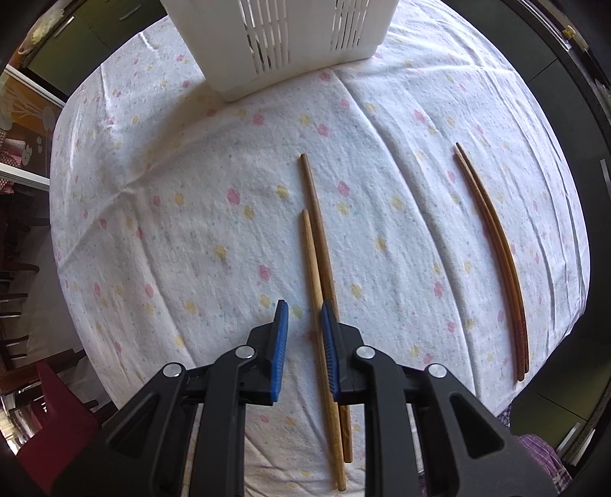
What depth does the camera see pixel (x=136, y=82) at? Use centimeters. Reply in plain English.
Relative to the camera, pixel (x=136, y=82) sits at a depth of 14.1 centimeters.
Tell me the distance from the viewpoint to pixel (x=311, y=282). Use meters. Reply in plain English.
The range from the camera to pixel (x=311, y=282) is 0.134 meters.
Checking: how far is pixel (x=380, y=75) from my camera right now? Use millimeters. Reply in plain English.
Along the camera's viewing axis, pixel (x=380, y=75) is 137 millimeters out.
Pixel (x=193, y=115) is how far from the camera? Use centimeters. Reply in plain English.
The distance from the camera to pixel (x=193, y=115) is 13.8 centimeters.
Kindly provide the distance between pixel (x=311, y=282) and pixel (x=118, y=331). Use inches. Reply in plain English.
Between pixel (x=311, y=282) and pixel (x=118, y=331), the distance is 6.2 inches.
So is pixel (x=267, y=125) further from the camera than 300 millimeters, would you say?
No
